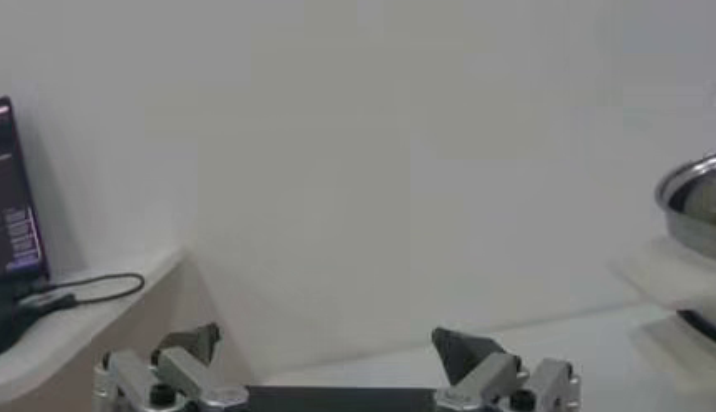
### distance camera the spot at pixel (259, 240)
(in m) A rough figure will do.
The spot at pixel (259, 240) is at a depth of 0.72 m.

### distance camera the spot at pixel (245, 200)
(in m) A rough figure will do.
The spot at pixel (245, 200) is at a depth of 0.71 m.

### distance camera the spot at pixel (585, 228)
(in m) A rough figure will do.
The spot at pixel (585, 228) is at a depth of 0.69 m.

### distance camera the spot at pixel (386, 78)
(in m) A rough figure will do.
The spot at pixel (386, 78) is at a depth of 0.67 m.

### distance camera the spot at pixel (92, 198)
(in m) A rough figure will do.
The spot at pixel (92, 198) is at a depth of 0.72 m.

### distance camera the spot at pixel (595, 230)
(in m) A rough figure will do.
The spot at pixel (595, 230) is at a depth of 0.69 m.

